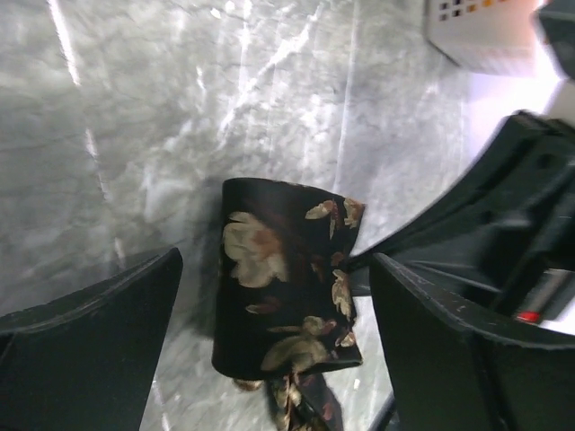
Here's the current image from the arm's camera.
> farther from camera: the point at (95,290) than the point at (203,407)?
no
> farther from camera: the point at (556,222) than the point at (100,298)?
yes
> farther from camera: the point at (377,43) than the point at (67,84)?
yes
